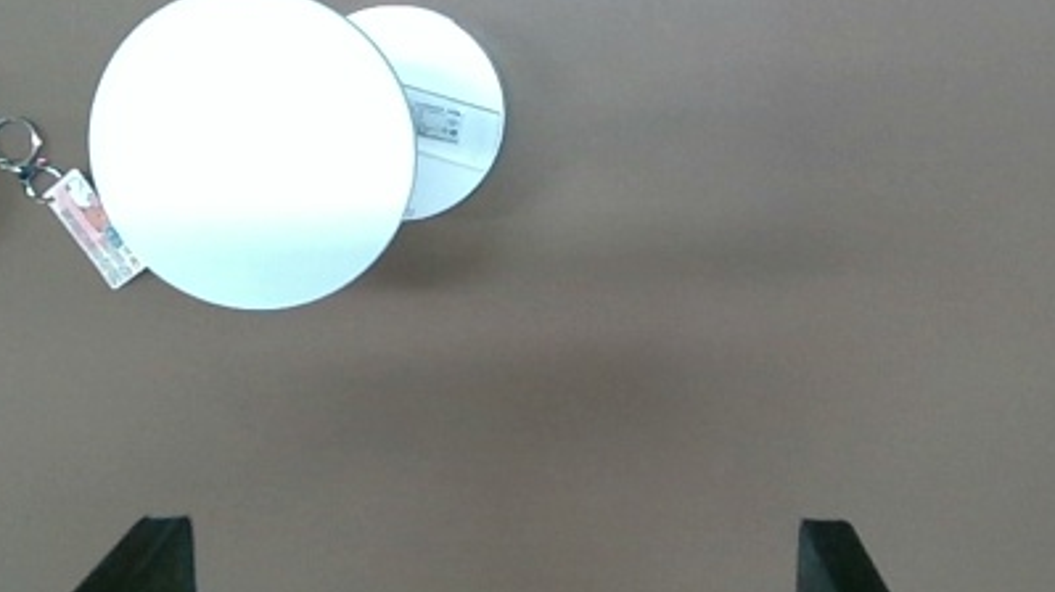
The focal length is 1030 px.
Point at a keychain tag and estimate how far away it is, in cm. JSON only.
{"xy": [75, 204], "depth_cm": 59.2}
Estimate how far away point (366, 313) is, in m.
0.606
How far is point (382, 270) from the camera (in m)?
0.604
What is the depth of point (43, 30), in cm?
57.9
